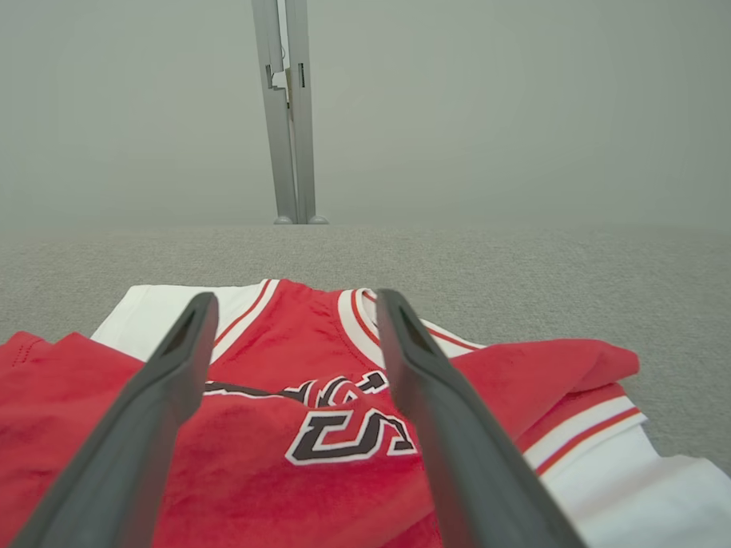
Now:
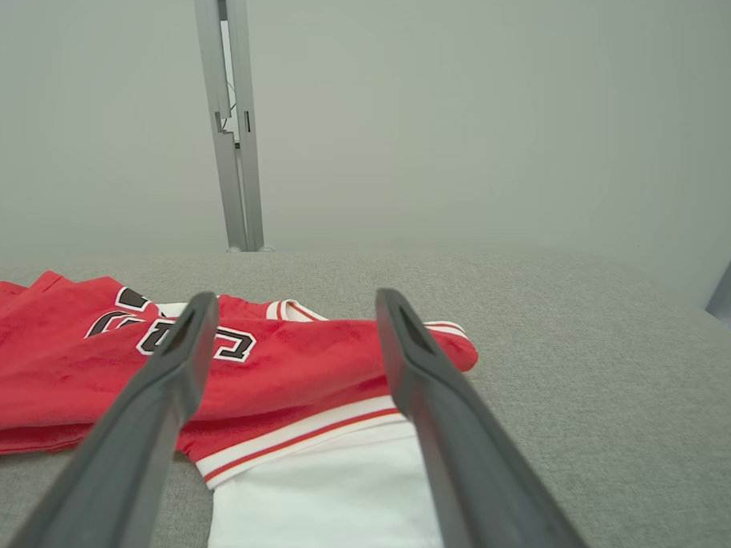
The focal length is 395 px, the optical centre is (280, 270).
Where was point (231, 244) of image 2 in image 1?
[280, 212]
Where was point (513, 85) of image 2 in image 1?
[622, 25]
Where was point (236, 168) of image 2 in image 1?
[287, 129]
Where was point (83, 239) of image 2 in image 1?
[127, 206]
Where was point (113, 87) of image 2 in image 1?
[155, 40]
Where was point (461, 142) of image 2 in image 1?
[552, 95]
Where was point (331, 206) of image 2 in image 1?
[393, 171]
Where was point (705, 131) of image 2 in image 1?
out of view
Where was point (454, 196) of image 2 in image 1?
[539, 159]
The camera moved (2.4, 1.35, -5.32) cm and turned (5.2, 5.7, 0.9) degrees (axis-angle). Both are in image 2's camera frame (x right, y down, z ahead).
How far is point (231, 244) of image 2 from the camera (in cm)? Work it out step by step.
Match in image 1: (280, 212)
Lens distortion: small
Without the rotation = (280, 212) rotated by (-5.2, -5.7, -0.9) degrees = (240, 248)
Parallax in x = 240 - 231 = 9 px, too small to triangulate
Depth ≈ 82.1 cm
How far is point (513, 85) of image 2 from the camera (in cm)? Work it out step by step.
Match in image 1: (622, 25)
Lens distortion: too large to triangulate
Depth ≈ 63.5 cm
